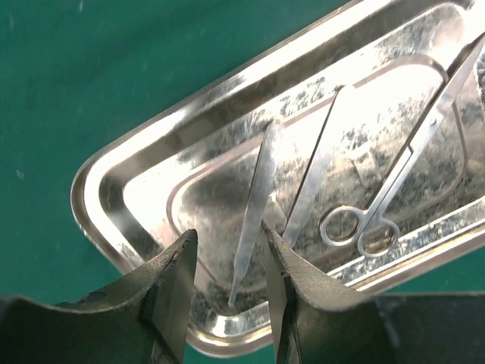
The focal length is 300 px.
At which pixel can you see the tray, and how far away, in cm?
(98, 227), 16.9 cm

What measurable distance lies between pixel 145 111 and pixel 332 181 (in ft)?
0.353

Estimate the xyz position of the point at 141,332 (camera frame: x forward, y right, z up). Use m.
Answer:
(0.063, -0.023, -0.032)

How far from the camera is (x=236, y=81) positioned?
143 mm

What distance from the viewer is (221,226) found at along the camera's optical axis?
17.6cm

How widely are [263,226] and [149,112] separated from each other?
0.298ft

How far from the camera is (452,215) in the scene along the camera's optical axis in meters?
0.184

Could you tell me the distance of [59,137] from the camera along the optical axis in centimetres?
14.7

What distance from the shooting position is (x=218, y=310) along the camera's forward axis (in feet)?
0.666

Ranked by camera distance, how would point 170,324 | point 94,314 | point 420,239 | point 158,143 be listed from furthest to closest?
point 420,239 > point 158,143 > point 170,324 > point 94,314

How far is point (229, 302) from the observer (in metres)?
0.200

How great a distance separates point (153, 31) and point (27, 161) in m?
0.094

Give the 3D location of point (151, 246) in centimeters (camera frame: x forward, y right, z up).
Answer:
(17.8, -5.8, -3.7)

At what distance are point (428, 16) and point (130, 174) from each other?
16.7 cm

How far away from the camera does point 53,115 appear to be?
0.469 ft

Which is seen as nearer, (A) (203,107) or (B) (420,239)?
(A) (203,107)

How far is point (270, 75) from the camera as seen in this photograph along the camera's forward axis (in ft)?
0.469

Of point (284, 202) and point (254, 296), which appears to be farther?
point (254, 296)
